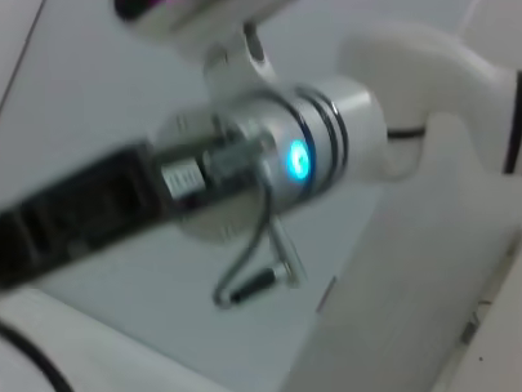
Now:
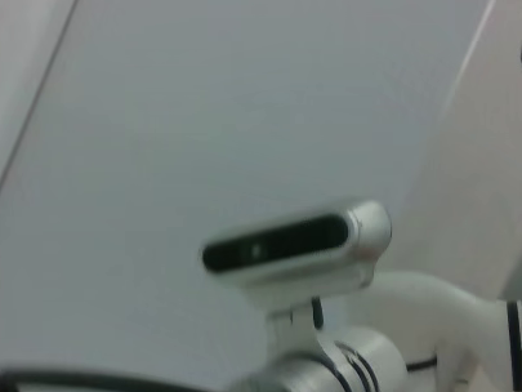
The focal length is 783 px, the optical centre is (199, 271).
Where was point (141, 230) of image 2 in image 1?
[164, 109]
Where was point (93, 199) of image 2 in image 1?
[116, 75]
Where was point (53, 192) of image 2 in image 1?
[76, 67]
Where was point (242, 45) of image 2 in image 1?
out of view
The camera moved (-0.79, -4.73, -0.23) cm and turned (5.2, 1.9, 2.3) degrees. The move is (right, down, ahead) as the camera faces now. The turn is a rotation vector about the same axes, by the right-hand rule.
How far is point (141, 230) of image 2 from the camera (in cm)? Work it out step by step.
Same point in image 1: (164, 109)
Lens distortion: small
Without the rotation = (164, 109) rotated by (-5.2, -1.9, -2.3) degrees = (134, 184)
Shift in y = 184 − 230 = -46 px
Pixels from centre = 184 − 271 = -87 px
Depth = (focal length × move down − pixels from centre × move ahead) / shift = (783 × (-4.73) − (-87) × (-0.23)) / (-46) = (-3703.59 − 20.01) / (-46) = -3723.6 / (-46) = 80.9 cm
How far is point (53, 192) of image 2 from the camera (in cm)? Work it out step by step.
Same point in image 1: (76, 67)
Lens distortion: small
Without the rotation = (76, 67) rotated by (-5.2, -1.9, -2.3) degrees = (45, 146)
Shift in y = 146 − 192 = -46 px
Pixels from centre = 146 − 271 = -125 px
Depth = (focal length × move down − pixels from centre × move ahead) / shift = (783 × (-4.73) − (-125) × (-0.23)) / (-46) = (-3703.59 − 28.75) / (-46) = -3732.34 / (-46) = 81.1 cm
